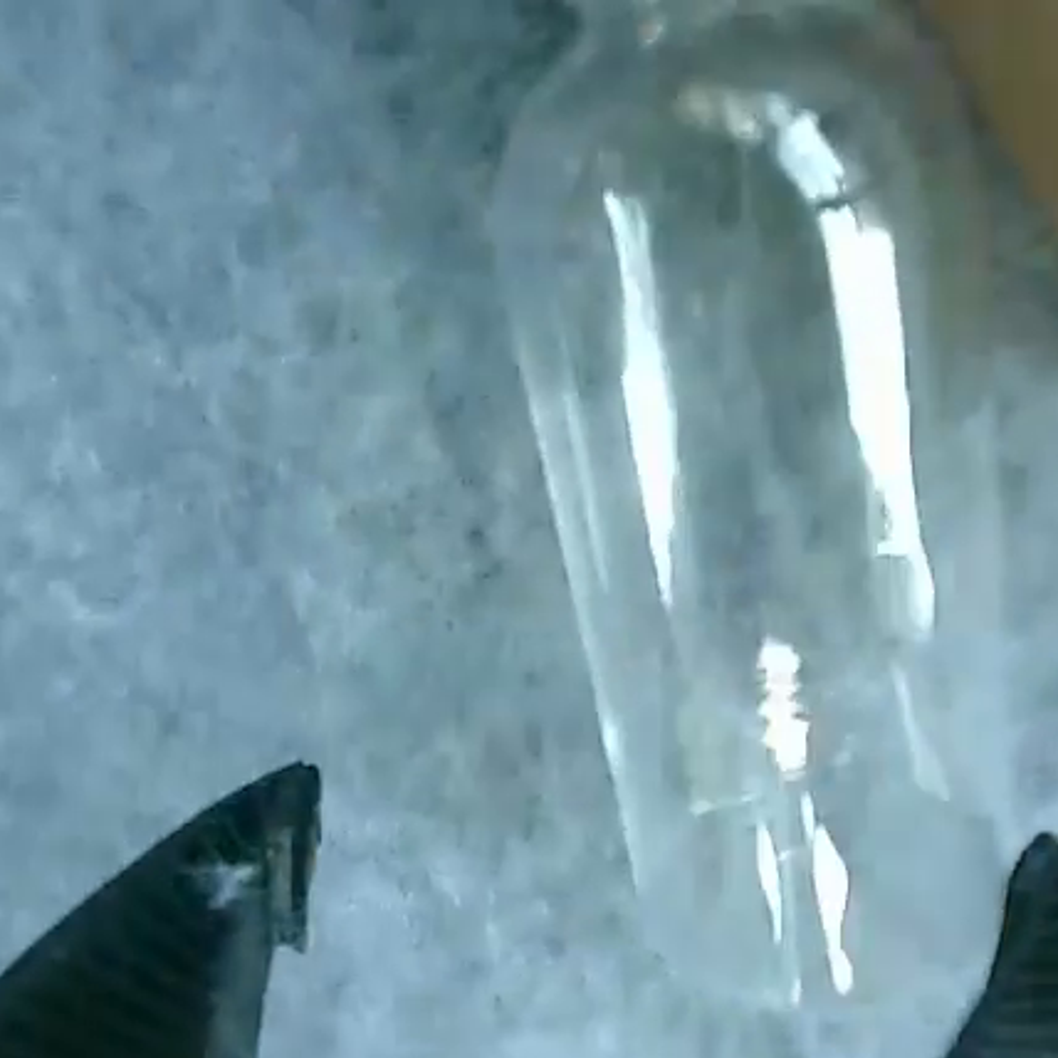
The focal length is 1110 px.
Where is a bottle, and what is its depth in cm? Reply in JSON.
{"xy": [732, 221], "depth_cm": 11.9}
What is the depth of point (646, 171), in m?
0.118
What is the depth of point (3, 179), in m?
0.120
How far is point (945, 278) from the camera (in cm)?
12.1
